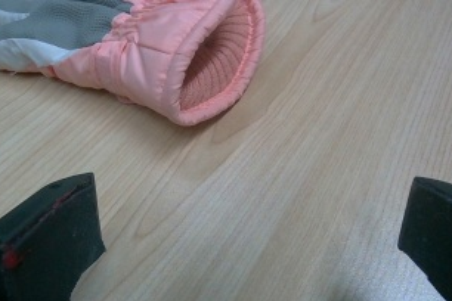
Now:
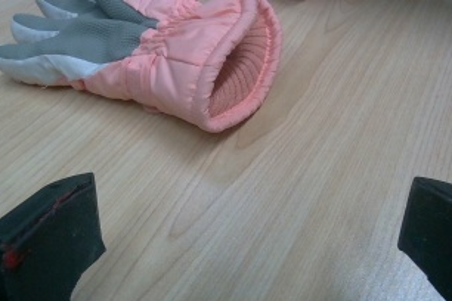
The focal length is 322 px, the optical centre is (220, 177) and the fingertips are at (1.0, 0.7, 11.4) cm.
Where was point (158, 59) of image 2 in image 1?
[129, 46]
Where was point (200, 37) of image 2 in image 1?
[172, 23]
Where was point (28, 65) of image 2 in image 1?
out of view
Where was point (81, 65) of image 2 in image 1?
[50, 51]
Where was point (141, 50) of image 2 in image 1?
[112, 35]
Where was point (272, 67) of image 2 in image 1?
[253, 57]
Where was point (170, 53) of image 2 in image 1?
[141, 40]
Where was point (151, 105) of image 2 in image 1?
[123, 95]
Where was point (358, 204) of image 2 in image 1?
[336, 205]
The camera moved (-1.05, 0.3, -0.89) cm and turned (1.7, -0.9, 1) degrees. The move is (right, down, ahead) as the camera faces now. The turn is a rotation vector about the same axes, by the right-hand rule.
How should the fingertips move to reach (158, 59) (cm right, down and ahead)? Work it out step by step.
Same point in image 1: (129, 46)
Lens distortion: small
With the camera's turn undone = (129, 46) rotated by (-1.7, 0.9, -1) degrees = (133, 59)
Parallax in x = 133 − 158 = -25 px
Pixels from centre = 133 − 220 = -87 px
Depth = (focal length × move right − pixels from centre × move ahead) / parallax = (322 × (-1.05) − (-87) × (-0.89)) / (-25) = (-338.1 − 77.43) / (-25) = -415.53 / (-25) = 16.6 cm
Right of the camera = (x − centre x) × depth / focal length = (158 − 220) × 16.6 / 322 = -3.2 cm
Down from the camera = (y − centre y) × depth / focal length = (59 − 177) × 16.6 / 322 = -6.1 cm
From the fingertips = (right, down, depth) − fingertips = (-3.2, -6.1, 16.6) − (1.0, 0.7, 11.4) = (-4.2, -6.8, 5.2) cm
Between the fingers? no
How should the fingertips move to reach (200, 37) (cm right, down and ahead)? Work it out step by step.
Same point in image 1: (172, 23)
Lens distortion: small
With the camera's turn undone = (172, 23) rotated by (-1.7, 0.9, -1) degrees = (175, 36)
Parallax in x = 175 − 200 = -25 px
Pixels from centre = 175 − 220 = -45 px
Depth = (focal length × move right − pixels from centre × move ahead) / parallax = (322 × (-1.05) − (-45) × (-0.89)) / (-25) = (-338.1 − 40.05) / (-25) = -378.15 / (-25) = 15.1 cm
Right of the camera = (x − centre x) × depth / focal length = (200 − 220) × 15.1 / 322 = -0.9 cm
Down from the camera = (y − centre y) × depth / focal length = (37 − 177) × 15.1 / 322 = -6.6 cm
From the fingertips = (right, down, depth) − fingertips = (-0.9, -6.6, 15.1) − (1.0, 0.7, 11.4) = (-1.9, -7.3, 3.7) cm
Between the fingers? no
